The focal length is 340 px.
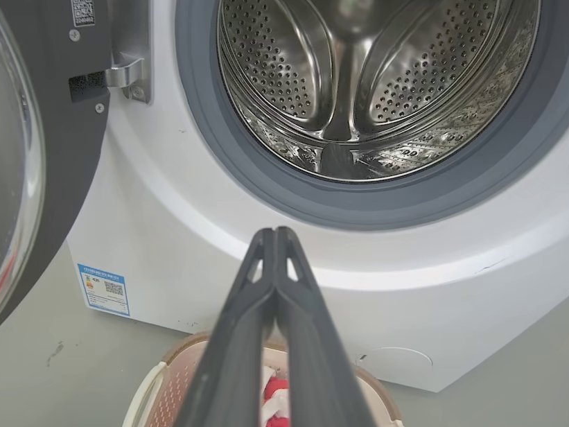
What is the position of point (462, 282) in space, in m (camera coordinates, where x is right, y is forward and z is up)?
(0.205, 0.394, -0.080)

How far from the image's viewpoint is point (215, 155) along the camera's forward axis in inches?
14.04

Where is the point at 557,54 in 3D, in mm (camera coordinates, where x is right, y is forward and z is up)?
(223, 274, 130)

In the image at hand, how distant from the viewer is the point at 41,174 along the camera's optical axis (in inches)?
6.32

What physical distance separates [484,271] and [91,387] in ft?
1.806

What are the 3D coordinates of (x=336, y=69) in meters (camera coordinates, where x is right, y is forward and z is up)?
(0.098, 0.651, 0.272)

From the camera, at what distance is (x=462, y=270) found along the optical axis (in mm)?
393

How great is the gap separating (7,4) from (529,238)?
0.471 m

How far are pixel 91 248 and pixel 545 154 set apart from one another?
1.721 ft

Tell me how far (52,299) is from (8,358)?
0.106 metres

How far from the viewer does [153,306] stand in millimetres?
516

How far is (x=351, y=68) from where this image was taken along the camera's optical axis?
2.126 ft

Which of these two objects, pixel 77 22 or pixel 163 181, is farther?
pixel 163 181

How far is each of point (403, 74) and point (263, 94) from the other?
0.919ft

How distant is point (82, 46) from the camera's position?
9.32 inches

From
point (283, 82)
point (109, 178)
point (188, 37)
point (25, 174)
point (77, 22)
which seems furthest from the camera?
point (283, 82)

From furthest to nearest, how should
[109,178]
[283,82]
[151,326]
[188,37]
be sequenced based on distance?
1. [283,82]
2. [151,326]
3. [109,178]
4. [188,37]

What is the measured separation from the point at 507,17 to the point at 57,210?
72.2 centimetres

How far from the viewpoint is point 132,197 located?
38.0 centimetres

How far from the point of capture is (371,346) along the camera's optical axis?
50.7 centimetres

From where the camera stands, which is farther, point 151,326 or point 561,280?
point 151,326

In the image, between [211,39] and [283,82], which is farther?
[283,82]

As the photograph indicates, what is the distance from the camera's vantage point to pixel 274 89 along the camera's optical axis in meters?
0.714
